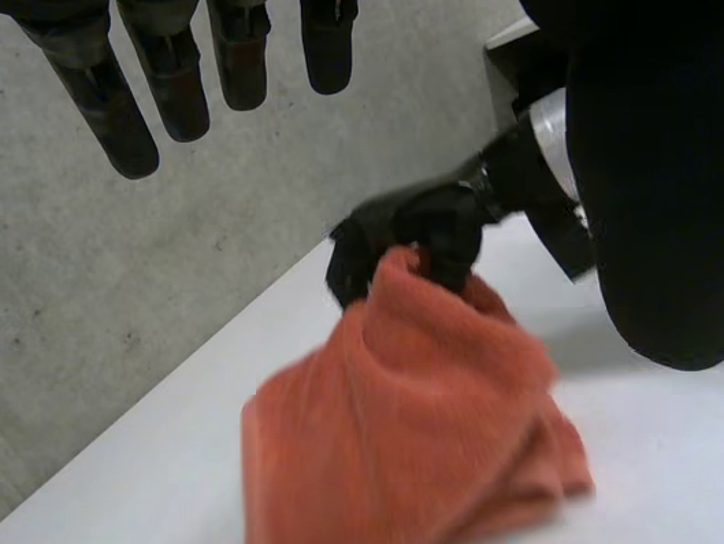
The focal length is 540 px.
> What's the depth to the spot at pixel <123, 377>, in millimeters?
693
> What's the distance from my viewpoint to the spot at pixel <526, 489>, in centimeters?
29.4
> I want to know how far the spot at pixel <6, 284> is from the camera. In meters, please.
0.600
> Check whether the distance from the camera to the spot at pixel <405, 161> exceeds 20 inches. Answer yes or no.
yes
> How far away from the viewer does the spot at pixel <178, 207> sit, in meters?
0.789
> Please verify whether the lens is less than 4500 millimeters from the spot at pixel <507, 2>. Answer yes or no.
yes
